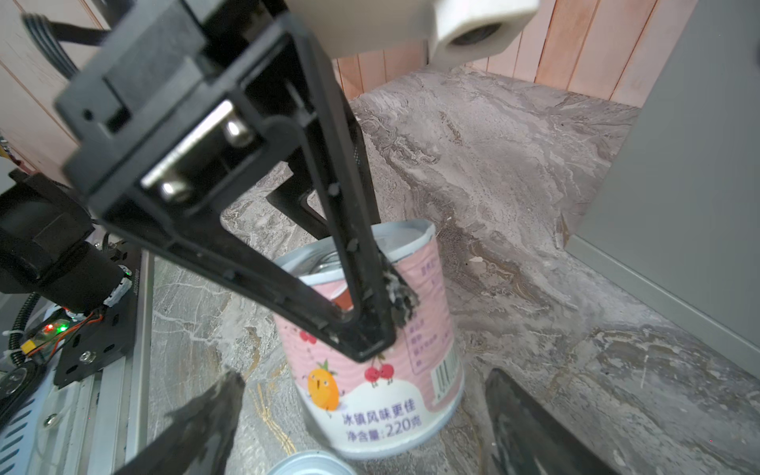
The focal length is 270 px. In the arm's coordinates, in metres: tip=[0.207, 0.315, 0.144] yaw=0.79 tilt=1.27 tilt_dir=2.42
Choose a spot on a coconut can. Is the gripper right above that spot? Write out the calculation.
Coconut can: at (378, 404)
Going straight down, the gripper lands at: (358, 383)
Error right in the picture ~ 0.007 m
Error up in the picture ~ -0.009 m
Picture right, in the arm's axes = (cos(yaw), sin(yaw)) = (cos(0.79), sin(0.79)) = (0.704, 0.710)
Picture up, in the arm's axes = (-sin(yaw), cos(yaw)) = (-0.710, 0.704)
Move = error right * picture right + error up * picture up = 0.007 * (0.704, 0.710) + (-0.009) * (-0.710, 0.704) = (0.011, -0.001) m
Goal = tip + move = (0.207, 0.315) + (0.011, -0.001) = (0.218, 0.314) m
Length of the move = sqrt(0.011**2 + (-0.001)**2) = 0.011 m
Lined up (within 0.02 m)? 0.011 < 0.02, so yes
